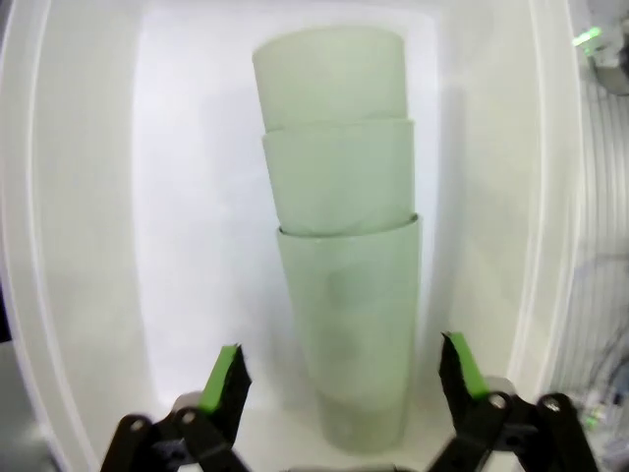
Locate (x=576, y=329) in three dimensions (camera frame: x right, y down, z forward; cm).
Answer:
(47.4, 16.0, 51.6)

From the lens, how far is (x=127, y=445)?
0.247 feet

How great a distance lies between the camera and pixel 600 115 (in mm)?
492

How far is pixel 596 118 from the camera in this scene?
492 mm

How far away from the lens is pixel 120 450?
0.07 m

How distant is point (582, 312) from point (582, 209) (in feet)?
0.61

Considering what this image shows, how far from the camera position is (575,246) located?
0.51 metres

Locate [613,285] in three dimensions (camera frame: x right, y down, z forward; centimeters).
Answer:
(56.8, 8.3, 50.9)

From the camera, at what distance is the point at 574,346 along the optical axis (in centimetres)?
51.7

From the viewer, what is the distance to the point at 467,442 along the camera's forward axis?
2.95 inches

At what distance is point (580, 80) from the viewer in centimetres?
48.7

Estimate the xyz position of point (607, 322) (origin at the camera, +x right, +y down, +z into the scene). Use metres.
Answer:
(0.562, 0.154, 0.512)

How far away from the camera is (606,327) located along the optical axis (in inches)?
20.16
